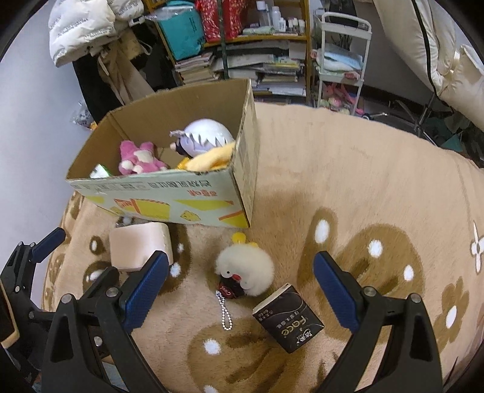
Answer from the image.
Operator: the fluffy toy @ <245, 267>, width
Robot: Around 0.059 m
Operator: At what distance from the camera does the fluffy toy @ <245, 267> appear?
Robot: Around 0.172 m
